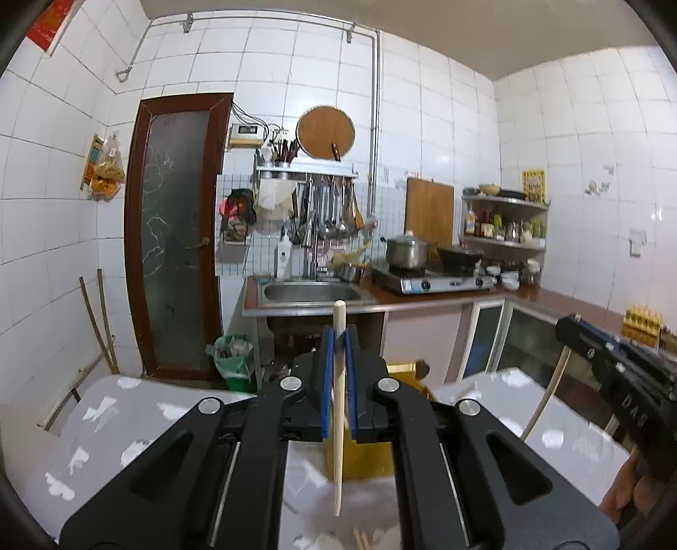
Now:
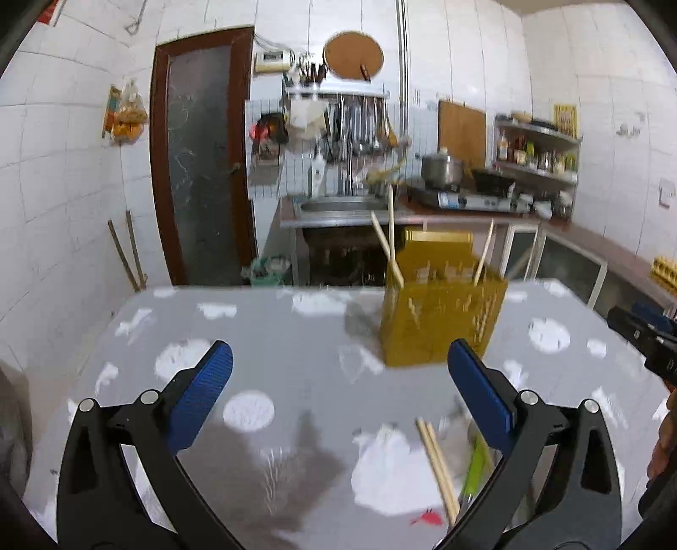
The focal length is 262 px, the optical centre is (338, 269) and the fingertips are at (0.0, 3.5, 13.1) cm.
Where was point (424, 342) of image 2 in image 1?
[368, 457]
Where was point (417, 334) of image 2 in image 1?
[360, 451]
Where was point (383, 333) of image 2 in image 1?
[327, 450]
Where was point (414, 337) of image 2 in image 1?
[357, 454]
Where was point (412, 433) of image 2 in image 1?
[348, 539]
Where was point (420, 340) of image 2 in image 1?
[364, 456]
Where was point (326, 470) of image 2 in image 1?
out of view
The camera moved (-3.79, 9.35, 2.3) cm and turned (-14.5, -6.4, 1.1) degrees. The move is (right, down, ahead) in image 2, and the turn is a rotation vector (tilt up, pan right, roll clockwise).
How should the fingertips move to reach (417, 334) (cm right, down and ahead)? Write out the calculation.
Same point in image 1: (360, 451)
Lens distortion: too large to triangulate
Depth ≈ 30.7 cm
Right of the camera ≈ 9.7 cm
Down from the camera ≈ 8.0 cm
Offset = (right, down, depth) − fingertips = (9.7, 8.0, 30.7) − (0.0, 3.5, 13.1) = (9.7, 4.5, 17.6) cm
Would closing now pinch that exact spot? no
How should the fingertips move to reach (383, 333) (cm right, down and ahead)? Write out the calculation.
Same point in image 1: (327, 450)
Lens distortion: too large to triangulate
Depth ≈ 36.2 cm
Right of the camera ≈ 6.4 cm
Down from the camera ≈ 9.1 cm
Offset = (right, down, depth) − fingertips = (6.4, 9.1, 36.2) − (0.0, 3.5, 13.1) = (6.4, 5.6, 23.1) cm
Would closing now pinch that exact spot? no
